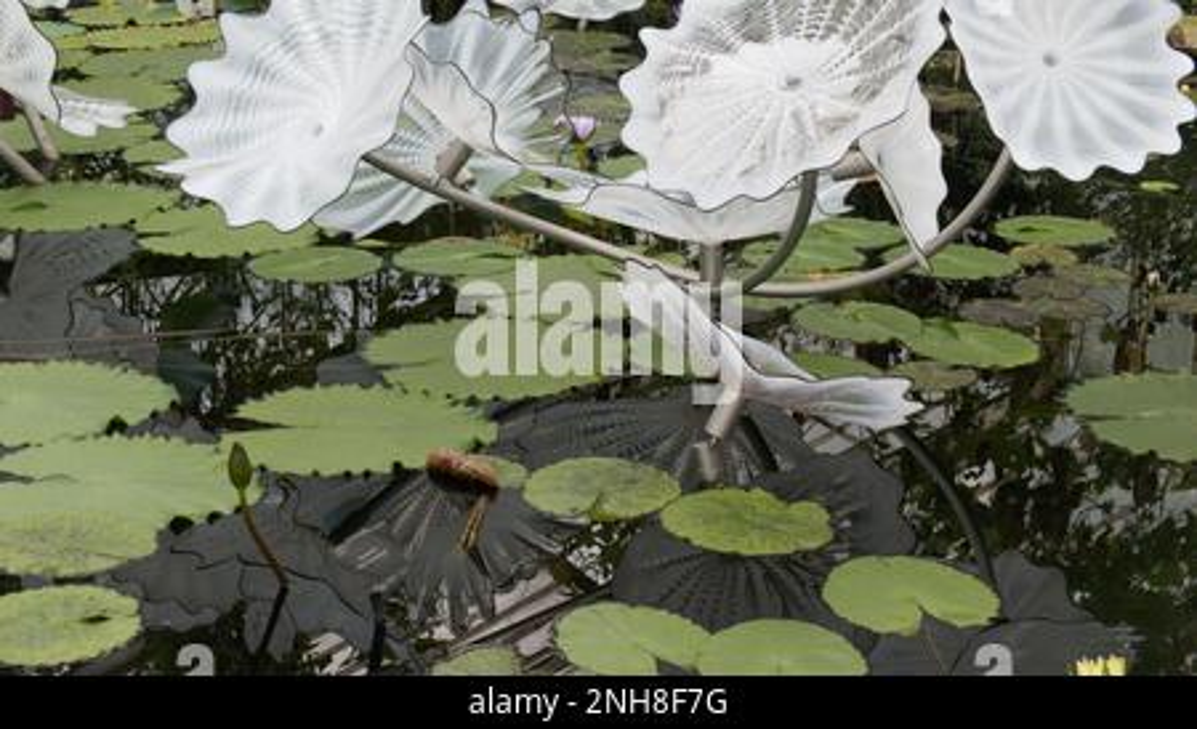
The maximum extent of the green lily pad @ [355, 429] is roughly 1.2ft.
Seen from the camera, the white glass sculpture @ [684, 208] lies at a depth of 12.3ft.
